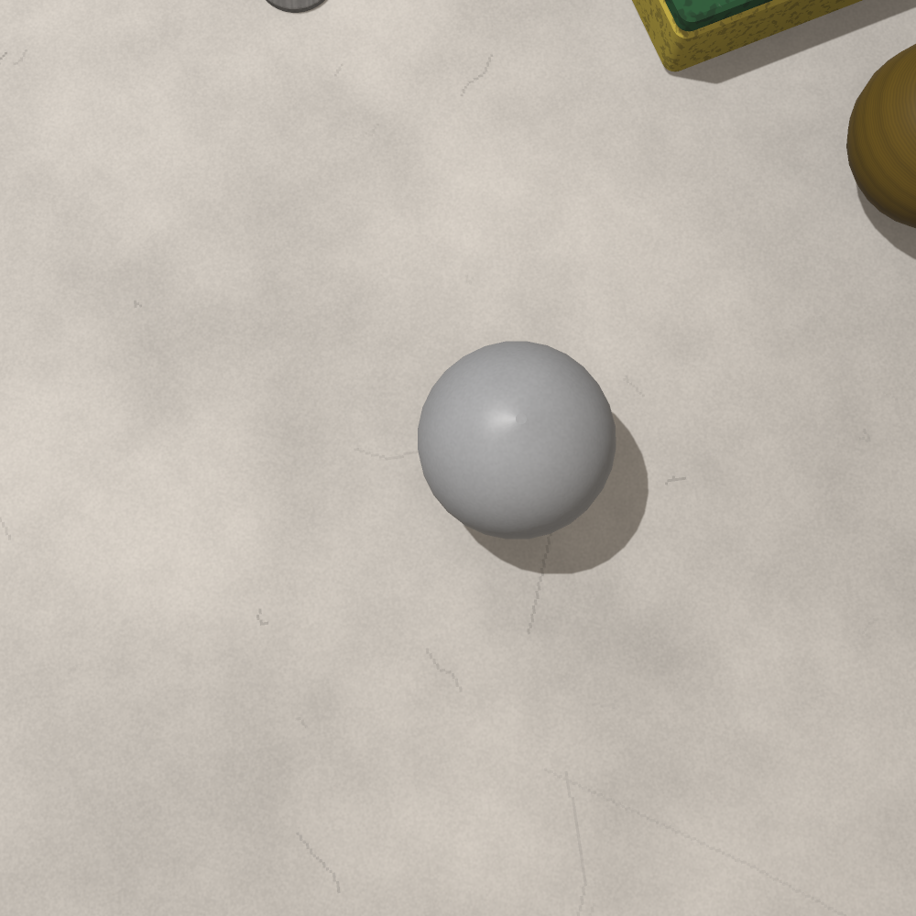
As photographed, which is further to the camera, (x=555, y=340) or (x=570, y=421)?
(x=555, y=340)

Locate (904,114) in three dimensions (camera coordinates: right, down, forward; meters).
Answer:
(0.096, -0.074, 0.255)

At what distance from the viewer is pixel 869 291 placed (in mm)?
286

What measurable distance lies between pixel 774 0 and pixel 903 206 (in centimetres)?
5.9

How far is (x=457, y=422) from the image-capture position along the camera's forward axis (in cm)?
24.1

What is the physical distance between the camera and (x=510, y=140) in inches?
11.55

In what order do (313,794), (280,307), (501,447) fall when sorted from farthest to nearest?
1. (280,307)
2. (313,794)
3. (501,447)

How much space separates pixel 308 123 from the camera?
294 millimetres

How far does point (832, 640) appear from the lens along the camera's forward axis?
10.66 inches

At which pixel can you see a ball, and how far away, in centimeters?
[517, 440], 23.6 centimeters

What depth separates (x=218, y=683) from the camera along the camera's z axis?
0.884ft

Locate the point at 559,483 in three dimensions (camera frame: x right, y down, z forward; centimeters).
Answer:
(2.0, 0.5, 24.0)

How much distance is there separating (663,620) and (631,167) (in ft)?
0.362

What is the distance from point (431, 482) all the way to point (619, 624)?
2.26 inches

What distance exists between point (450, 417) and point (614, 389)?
0.056 m

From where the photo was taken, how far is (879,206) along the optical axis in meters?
0.273

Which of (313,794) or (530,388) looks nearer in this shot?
(530,388)

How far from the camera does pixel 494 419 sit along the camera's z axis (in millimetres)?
237
